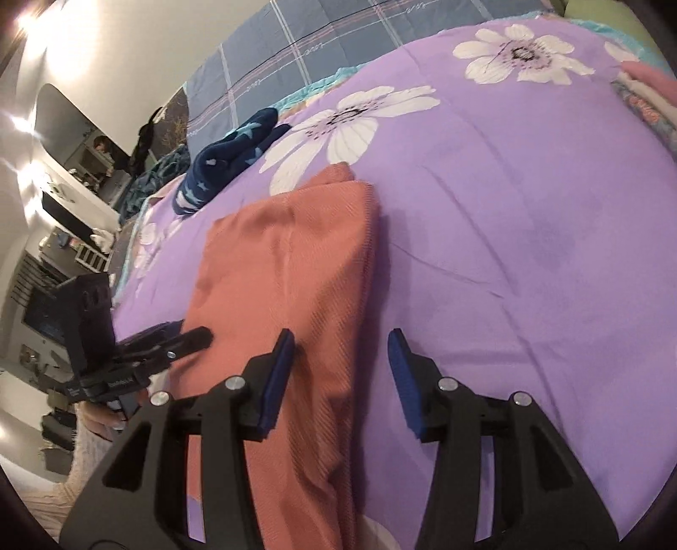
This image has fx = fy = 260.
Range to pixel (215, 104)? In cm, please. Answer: 81.4
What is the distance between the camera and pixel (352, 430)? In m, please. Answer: 0.101
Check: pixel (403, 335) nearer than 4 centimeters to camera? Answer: No.
